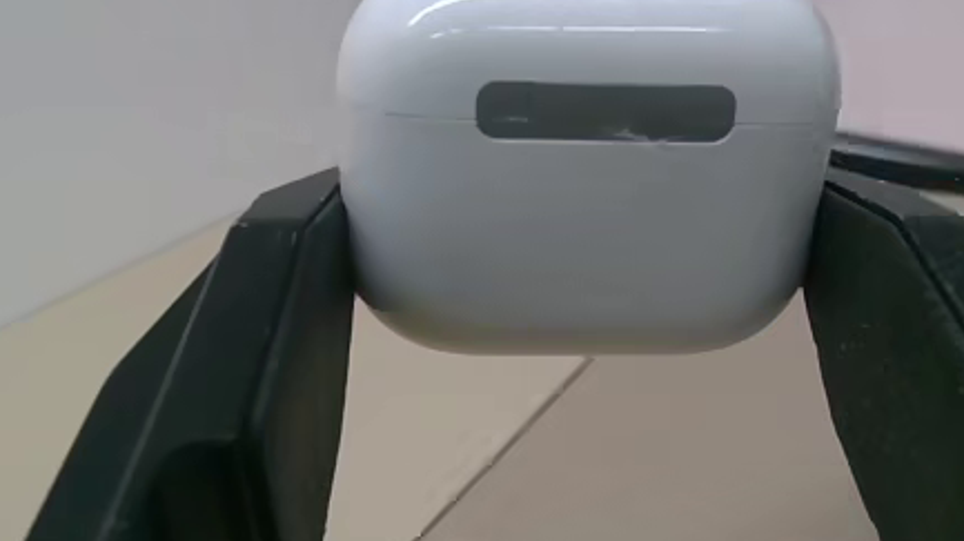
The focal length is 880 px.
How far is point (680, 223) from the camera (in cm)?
8.6
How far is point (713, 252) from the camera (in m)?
0.087
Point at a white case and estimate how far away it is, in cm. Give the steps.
Pixel: (553, 190)
Opposite edges: (341, 146), (824, 159)
Apparent size = √((824 - 341)² + (159 - 146)²) = 483 px
True size ≈ 4.6 cm
Distance from the camera = focal length × true size / apparent size = 880 × 4.6 / 483 = 8.4 cm
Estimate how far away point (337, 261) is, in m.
0.087
